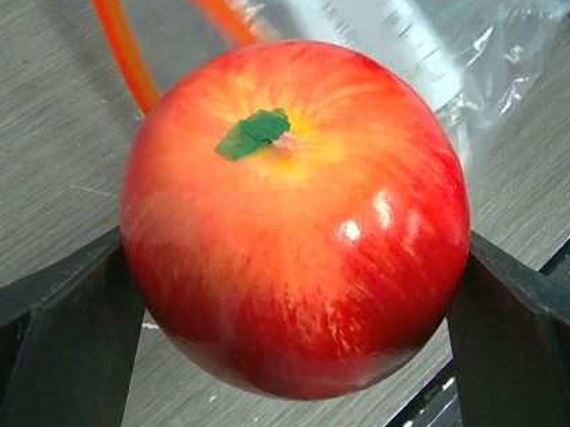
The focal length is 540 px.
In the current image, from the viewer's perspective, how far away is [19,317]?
0.273ft

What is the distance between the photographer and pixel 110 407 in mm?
122

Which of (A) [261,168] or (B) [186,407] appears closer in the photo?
(A) [261,168]

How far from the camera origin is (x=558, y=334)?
0.262 ft

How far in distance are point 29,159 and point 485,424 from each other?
0.213m

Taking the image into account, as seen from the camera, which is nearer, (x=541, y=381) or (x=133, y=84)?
(x=541, y=381)

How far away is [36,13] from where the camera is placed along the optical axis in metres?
0.247

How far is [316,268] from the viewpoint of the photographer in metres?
0.098

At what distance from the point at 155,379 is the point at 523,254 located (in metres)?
0.210

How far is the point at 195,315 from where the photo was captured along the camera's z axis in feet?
0.344

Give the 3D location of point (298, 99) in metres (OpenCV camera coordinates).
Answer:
(0.003, -0.023, 0.109)

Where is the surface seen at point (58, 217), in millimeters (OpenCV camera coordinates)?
(-101, 2, 243)

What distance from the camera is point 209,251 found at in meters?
0.100

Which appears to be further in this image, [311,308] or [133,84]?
[133,84]

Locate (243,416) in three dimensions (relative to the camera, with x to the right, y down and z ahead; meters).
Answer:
(-0.019, 0.094, 0.258)

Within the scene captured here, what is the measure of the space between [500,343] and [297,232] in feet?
0.145

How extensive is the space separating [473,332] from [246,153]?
6.2 cm

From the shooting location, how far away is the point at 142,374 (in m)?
0.248

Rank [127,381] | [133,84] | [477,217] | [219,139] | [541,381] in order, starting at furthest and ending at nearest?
1. [477,217]
2. [133,84]
3. [127,381]
4. [219,139]
5. [541,381]

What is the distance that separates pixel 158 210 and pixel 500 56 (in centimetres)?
27.7

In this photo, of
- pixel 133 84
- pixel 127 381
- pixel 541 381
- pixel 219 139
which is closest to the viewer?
pixel 541 381

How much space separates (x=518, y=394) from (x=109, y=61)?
0.228 m

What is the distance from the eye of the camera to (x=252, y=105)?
4.30 inches
